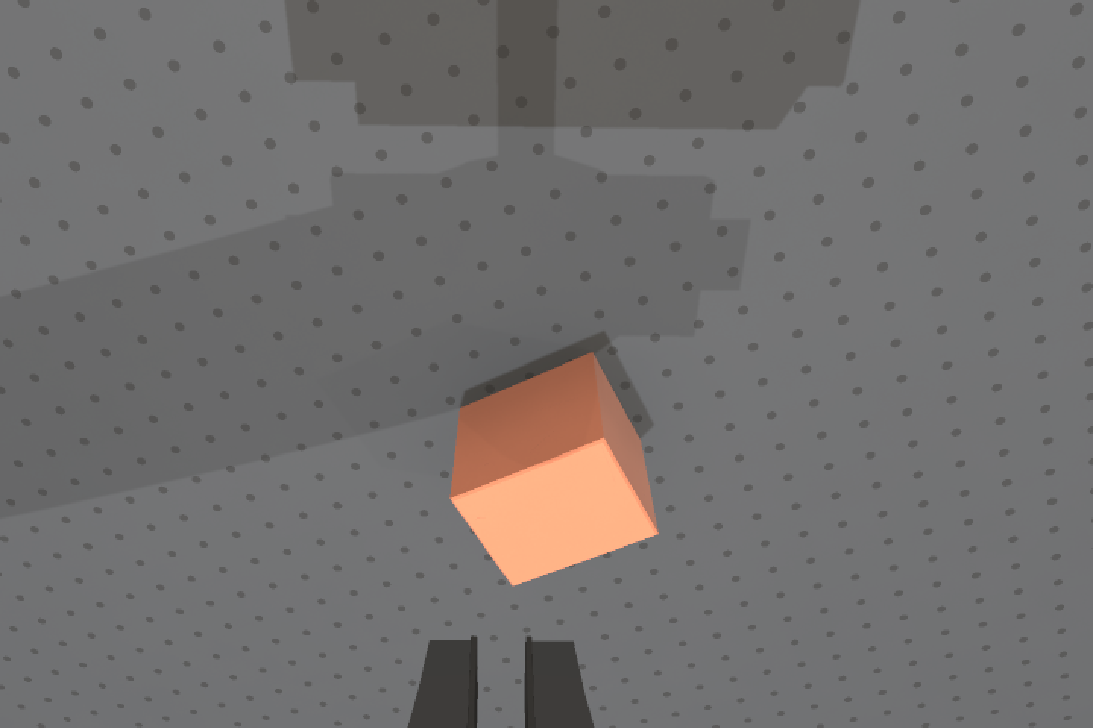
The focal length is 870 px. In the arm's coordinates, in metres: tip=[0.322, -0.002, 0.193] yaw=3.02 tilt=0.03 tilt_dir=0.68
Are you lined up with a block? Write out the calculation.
Block: pixel (551, 472)
Where the gripper would land: (512, 220)
Gap right in the picture ≈ 0.012 m
Gap up in the picture ≈ -0.058 m
Picture right, in the arm's axes = (cos(yaw), sin(yaw)) = (cos(3.02), sin(3.02)) = (-0.993, 0.121)
Picture up, in the arm's axes = (-sin(yaw), cos(yaw)) = (-0.121, -0.993)
Move = gap right · picture right + gap up · picture up = 0.012 · (-0.993, 0.121) + (-0.058) · (-0.121, -0.993) = (-0.005, 0.059) m
Goal = tip + move = (0.322, -0.002) + (-0.005, 0.059) = (0.317, 0.057) m
Length of the move = √((-0.005)² + 0.059²) = 0.059 m
Lined up (within 0.02 m)? 0.059 ≥ 0.02, so no
